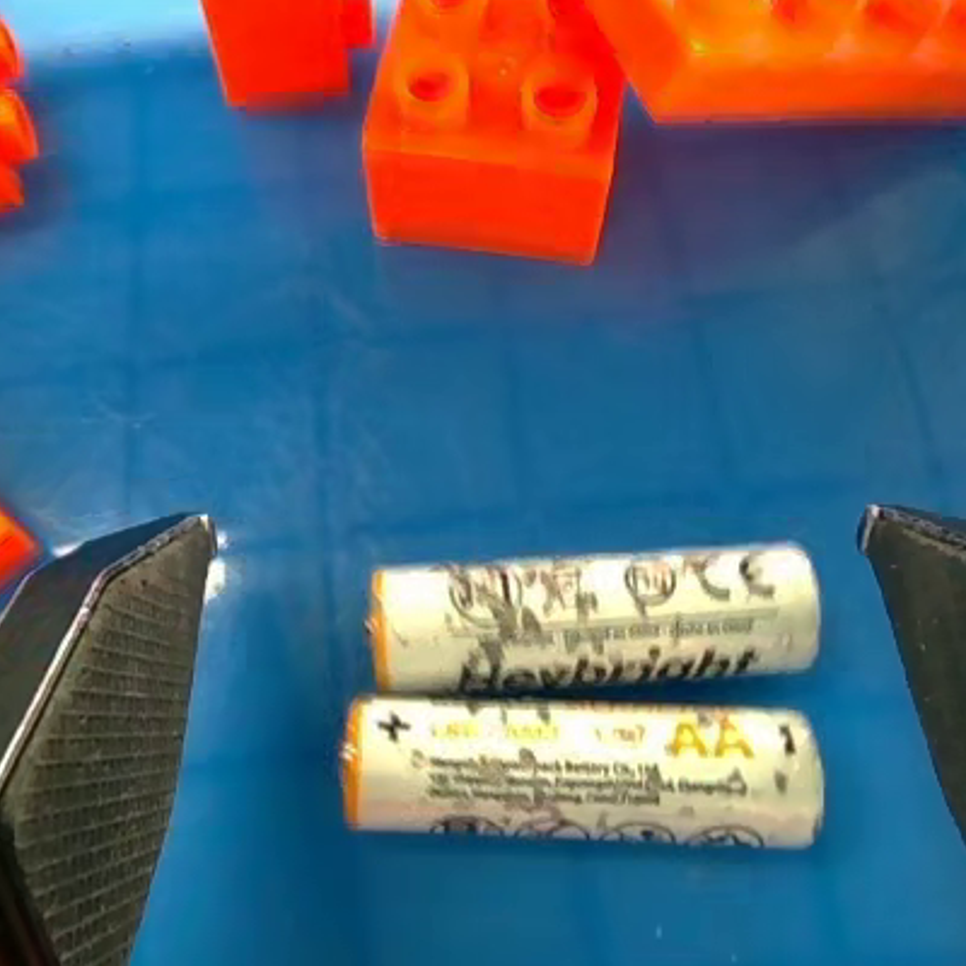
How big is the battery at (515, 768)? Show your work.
True span ≈ 5.1 cm
Opposite edges: (341, 762), (821, 780)
Span in the image = √((821 − 341)² + (780 − 762)²) = 480 px
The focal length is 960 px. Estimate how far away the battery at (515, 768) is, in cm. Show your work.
Distance = focal length × true span ÷ span in the image = 960 × 5.1 ÷ 480 = 10.2 cm
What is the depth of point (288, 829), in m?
0.10
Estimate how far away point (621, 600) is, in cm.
10.6
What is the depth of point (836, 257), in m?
0.13
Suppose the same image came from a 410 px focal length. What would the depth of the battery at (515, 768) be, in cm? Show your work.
Distance = focal length × true span ÷ span in the image = 410 × 5.1 ÷ 480 = 4.4 cm
